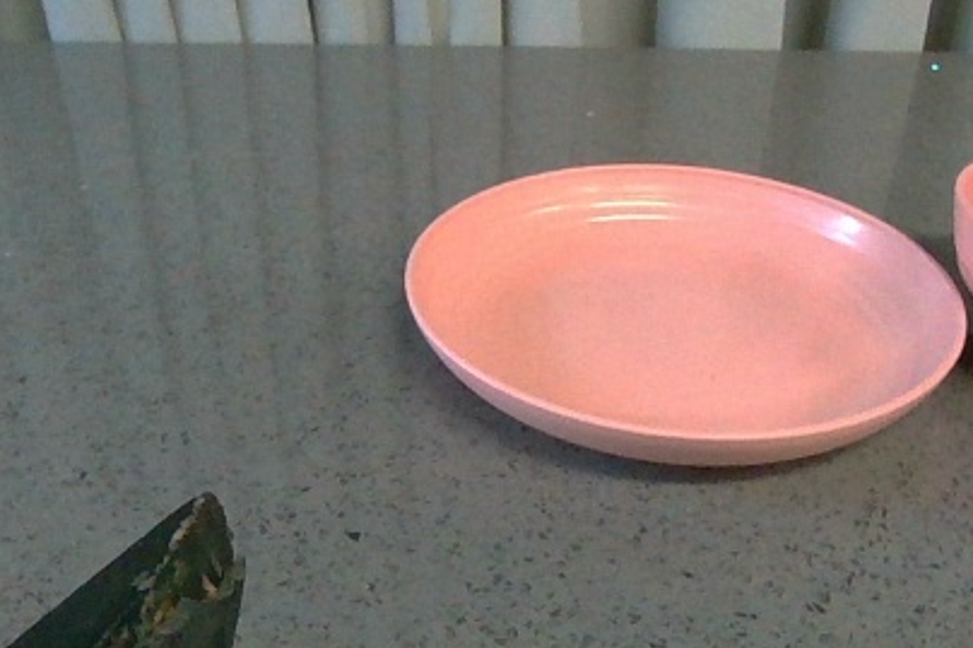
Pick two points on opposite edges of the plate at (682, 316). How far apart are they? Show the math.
Actual size: about 18.6 cm
Edges: (405, 294), (965, 337)
Size in the image = sqrt((965 - 405)^2 + (337 - 294)^2) = 562 px
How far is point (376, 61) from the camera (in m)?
0.693
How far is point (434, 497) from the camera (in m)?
0.283
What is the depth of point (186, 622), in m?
0.087
